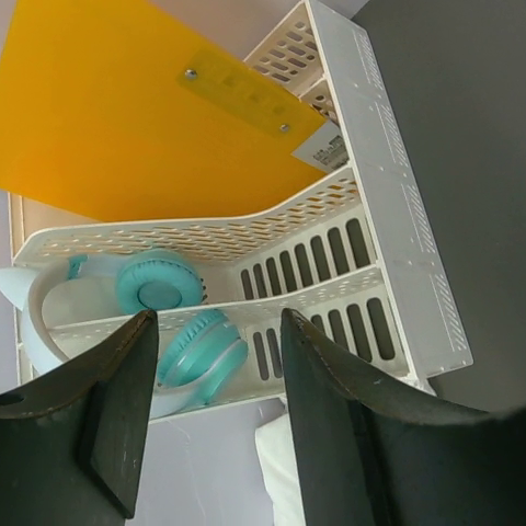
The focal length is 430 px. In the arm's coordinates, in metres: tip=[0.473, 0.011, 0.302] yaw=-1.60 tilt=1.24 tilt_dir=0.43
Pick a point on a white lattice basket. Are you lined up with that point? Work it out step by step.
White lattice basket: pixel (344, 254)
Spot straight below the gripper: (517, 320)
Offset right in the image ≈ -0.143 m
Offset up in the image ≈ 0.068 m
Image right, in the arm's axes = (cos(yaw), sin(yaw)) = (cos(-1.60), sin(-1.60)) = (-0.029, -1.000)
Image up, in the arm's axes = (-sin(yaw), cos(yaw)) = (1.000, -0.029)
Move = offset right × image right + offset up × image up = -0.143 × (-0.029, -1.000) + 0.068 × (1.000, -0.029) = (0.072, 0.141) m
Target = tip + move = (0.473, 0.011) + (0.072, 0.141) = (0.545, 0.152) m
Length of the move = √(0.072² + 0.141²) = 0.158 m
Lined up (within 0.02 m)? 0.158 ≥ 0.02, so no
